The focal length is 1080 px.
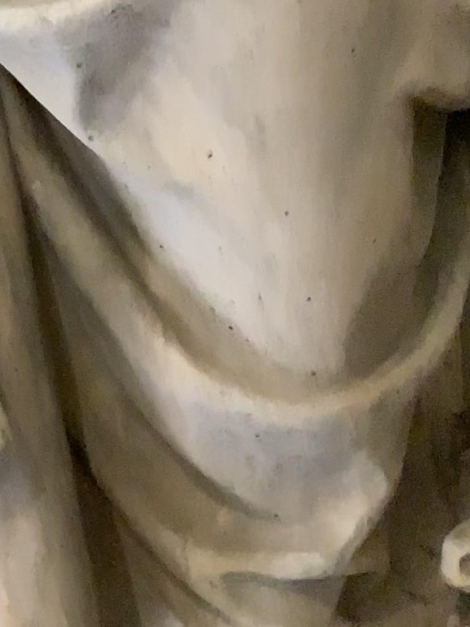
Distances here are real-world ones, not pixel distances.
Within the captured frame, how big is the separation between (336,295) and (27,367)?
0.36 m

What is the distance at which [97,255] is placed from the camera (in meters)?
1.22

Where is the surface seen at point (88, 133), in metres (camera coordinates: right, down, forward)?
(-0.16, -0.19, 1.14)

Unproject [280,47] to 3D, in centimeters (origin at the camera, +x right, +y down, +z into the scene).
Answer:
(4, -25, 102)

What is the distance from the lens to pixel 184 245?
1.18 m

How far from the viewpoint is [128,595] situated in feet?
4.72

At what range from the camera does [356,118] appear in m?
1.08

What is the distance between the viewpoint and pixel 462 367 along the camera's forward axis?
2146mm

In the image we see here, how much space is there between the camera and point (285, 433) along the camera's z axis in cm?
120

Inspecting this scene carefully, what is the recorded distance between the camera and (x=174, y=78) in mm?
1060

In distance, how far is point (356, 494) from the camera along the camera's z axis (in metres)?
1.28

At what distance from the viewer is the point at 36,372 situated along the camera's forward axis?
1.24m

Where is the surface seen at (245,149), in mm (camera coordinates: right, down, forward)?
(10, -163, 1072)
